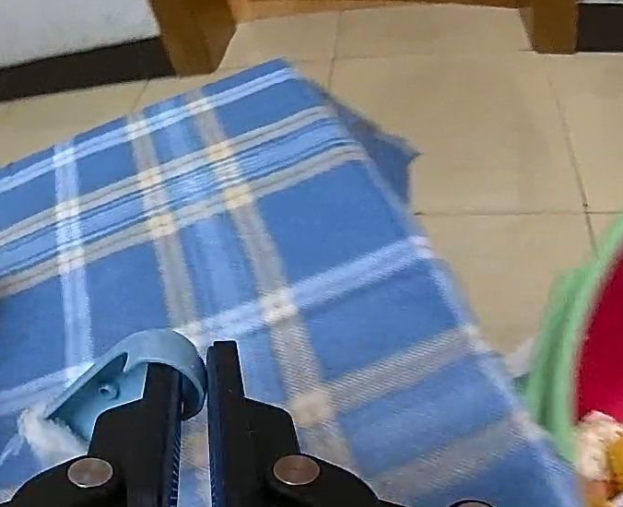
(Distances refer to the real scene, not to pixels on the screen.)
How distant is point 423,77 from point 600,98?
0.40 metres

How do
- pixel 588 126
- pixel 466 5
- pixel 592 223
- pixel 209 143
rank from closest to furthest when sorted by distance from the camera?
pixel 209 143 → pixel 592 223 → pixel 588 126 → pixel 466 5

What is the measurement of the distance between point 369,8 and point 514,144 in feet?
2.06

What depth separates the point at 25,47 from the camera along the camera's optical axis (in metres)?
1.35

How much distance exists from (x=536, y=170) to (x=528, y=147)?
6.2 centimetres

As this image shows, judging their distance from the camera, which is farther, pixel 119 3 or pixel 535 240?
pixel 119 3

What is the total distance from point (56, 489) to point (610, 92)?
4.135 feet

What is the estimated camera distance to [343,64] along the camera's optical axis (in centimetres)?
127.8

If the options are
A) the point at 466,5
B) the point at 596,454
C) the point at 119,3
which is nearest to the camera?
the point at 596,454

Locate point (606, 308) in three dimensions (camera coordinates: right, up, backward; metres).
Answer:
(0.146, -0.028, -0.253)

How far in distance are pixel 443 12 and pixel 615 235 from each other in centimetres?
127.6

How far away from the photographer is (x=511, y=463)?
166 mm

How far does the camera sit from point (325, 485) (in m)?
0.08

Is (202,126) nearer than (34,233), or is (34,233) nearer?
(34,233)

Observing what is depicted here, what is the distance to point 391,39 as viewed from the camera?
1308 mm

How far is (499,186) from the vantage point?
975 millimetres

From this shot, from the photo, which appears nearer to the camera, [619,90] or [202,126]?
[202,126]

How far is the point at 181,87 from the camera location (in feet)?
4.41

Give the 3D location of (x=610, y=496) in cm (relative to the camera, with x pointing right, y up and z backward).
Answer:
(21.0, -16.4, -32.4)

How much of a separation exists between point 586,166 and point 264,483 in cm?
104.3

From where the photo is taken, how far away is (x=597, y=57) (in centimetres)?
113.7

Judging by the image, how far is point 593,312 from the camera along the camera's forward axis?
22.9 centimetres

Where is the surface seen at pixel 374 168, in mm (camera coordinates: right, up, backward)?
(30, 39, -266)
